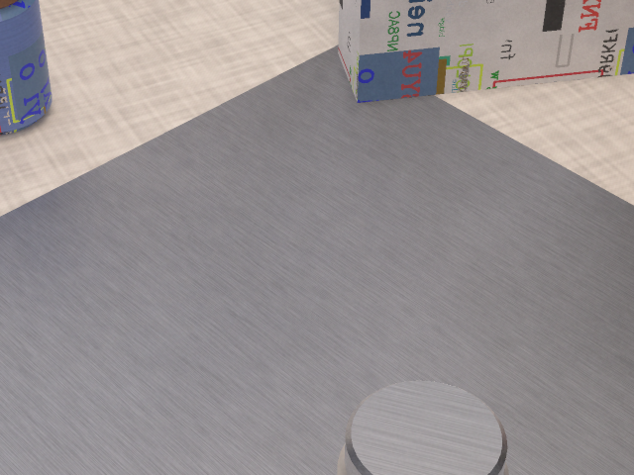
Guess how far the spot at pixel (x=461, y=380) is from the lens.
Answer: The scene depth at the spot at pixel (x=461, y=380) is 65.3 cm.
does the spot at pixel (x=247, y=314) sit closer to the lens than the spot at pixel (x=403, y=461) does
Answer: no
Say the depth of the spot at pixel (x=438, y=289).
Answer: By my estimate, the spot at pixel (x=438, y=289) is 70.3 cm from the camera.
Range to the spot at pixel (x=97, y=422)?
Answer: From the lens, the spot at pixel (x=97, y=422) is about 62.9 cm away.
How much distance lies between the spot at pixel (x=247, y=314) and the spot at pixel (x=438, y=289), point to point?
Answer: The distance of the spot at pixel (x=247, y=314) from the spot at pixel (x=438, y=289) is about 10.1 cm.
